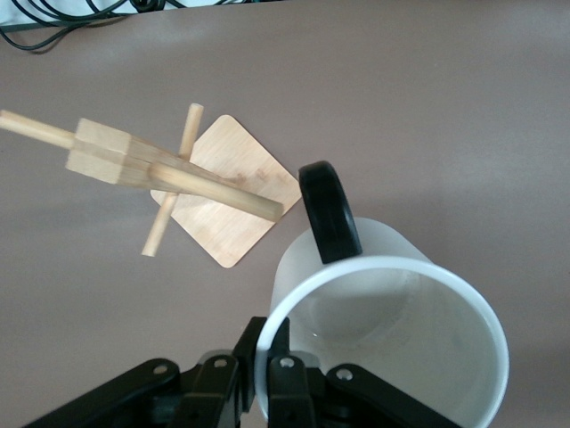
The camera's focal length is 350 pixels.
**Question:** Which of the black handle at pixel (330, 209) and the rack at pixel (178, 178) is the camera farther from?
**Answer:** the rack

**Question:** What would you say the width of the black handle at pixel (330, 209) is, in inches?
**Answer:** ~0.6 inches

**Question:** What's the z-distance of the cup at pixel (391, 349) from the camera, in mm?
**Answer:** ~191 millimeters

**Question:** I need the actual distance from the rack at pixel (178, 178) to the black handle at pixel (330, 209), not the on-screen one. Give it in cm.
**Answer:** ~11.0 centimeters

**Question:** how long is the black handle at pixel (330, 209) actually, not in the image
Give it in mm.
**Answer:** ~37 millimeters

